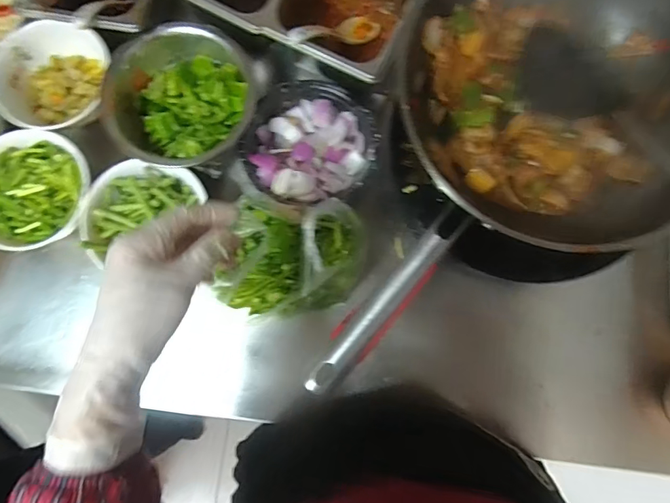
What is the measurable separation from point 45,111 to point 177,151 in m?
0.193

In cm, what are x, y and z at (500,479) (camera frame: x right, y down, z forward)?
(15.9, 21.7, 44.0)

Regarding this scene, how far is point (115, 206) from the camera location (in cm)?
54.9

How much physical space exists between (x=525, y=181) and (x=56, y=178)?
0.549 metres

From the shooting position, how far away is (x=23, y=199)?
0.552 metres

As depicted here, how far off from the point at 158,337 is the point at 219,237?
0.270 ft

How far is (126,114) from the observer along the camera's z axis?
0.581 meters

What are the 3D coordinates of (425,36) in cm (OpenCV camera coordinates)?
(9.7, -23.0, 48.5)

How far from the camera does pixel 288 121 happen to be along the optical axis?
61.4 centimetres

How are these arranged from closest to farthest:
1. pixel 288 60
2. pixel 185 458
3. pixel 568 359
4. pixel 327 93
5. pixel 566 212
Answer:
pixel 566 212, pixel 327 93, pixel 288 60, pixel 568 359, pixel 185 458

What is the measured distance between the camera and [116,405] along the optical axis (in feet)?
0.967

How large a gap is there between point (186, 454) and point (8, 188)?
1062 millimetres

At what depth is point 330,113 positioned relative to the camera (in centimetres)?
60.7

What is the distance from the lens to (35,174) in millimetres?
560

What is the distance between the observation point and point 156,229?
0.318 meters

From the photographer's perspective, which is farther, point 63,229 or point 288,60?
point 288,60

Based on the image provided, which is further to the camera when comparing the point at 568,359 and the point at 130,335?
the point at 568,359

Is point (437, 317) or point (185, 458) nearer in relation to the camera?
point (437, 317)

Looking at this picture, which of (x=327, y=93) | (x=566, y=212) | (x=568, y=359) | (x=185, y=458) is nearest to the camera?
(x=566, y=212)

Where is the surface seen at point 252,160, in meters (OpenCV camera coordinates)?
(-0.103, -0.114, 0.576)

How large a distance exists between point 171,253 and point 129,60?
14.16 inches

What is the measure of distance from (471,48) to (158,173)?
1.284 ft

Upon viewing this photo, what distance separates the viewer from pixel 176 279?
0.308 m
